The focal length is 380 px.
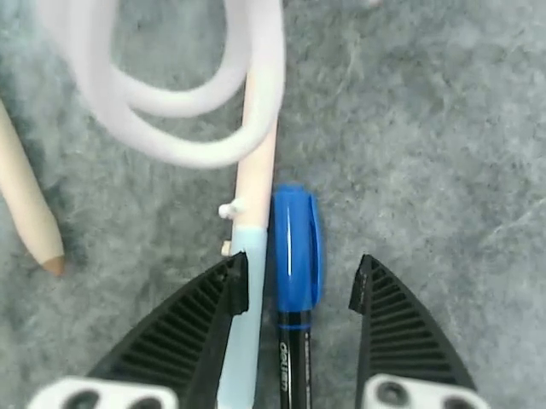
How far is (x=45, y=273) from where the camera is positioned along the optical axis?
0.129 metres

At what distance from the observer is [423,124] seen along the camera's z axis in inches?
5.69

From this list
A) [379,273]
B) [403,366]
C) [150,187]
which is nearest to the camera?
[403,366]

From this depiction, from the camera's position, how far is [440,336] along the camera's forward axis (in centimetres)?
9.1

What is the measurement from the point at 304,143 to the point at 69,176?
0.272ft

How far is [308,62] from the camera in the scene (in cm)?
14.5

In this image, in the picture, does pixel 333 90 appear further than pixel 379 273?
Yes

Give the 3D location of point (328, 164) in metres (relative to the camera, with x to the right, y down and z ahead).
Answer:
(0.017, -0.015, 0.140)

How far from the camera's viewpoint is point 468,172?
14.4cm

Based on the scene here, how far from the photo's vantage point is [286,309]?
0.126 m

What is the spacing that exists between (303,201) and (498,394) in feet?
0.319

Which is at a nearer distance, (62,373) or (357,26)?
(62,373)

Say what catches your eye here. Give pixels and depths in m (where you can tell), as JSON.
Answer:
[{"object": "cream pen", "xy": [257, 153]}, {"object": "blue-capped pen", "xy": [294, 239], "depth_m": 0.127}]

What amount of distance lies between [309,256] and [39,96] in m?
0.110

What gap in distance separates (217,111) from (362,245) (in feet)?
0.234

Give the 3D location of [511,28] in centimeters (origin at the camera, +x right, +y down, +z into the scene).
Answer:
(9.1, -7.0, 15.3)

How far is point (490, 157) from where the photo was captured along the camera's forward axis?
5.71 inches

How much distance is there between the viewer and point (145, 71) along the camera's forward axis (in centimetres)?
14.0
